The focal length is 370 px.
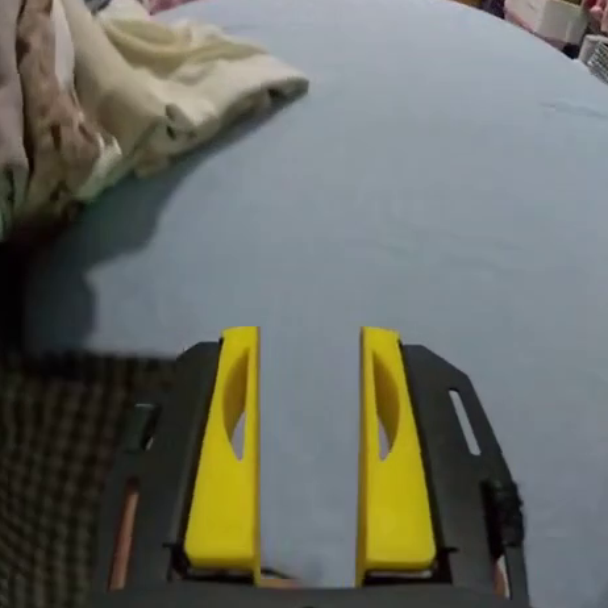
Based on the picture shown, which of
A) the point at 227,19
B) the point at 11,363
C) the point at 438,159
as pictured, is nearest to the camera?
the point at 11,363

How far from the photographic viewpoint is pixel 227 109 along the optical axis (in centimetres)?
52.0

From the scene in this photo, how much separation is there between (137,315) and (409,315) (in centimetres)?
31.5

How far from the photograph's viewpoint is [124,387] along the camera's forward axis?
1.037 ft

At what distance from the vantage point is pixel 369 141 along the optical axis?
20.50 inches

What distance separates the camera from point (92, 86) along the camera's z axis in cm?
39.8

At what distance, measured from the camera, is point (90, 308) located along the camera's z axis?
1.424 feet

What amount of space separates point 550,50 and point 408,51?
388mm

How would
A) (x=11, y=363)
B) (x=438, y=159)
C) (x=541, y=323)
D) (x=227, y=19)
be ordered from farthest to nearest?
(x=227, y=19), (x=438, y=159), (x=541, y=323), (x=11, y=363)

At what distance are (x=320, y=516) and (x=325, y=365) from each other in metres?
0.150

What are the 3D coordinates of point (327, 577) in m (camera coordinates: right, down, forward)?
(0.021, 0.252, 0.287)

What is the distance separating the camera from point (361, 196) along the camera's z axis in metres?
0.470

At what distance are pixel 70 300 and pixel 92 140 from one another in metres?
0.213

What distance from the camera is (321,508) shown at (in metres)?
0.315

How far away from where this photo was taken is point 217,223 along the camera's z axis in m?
0.472

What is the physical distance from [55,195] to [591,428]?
67.5cm

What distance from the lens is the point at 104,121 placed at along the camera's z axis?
40.9cm

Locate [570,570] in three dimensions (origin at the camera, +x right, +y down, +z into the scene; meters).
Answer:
(0.270, 0.260, 0.252)

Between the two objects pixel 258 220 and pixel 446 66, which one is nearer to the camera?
pixel 258 220

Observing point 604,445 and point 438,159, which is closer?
point 604,445

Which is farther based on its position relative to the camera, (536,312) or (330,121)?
(330,121)

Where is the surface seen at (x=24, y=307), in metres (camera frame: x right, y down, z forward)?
(-0.403, -0.004, 0.449)

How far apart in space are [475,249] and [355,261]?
0.148 metres
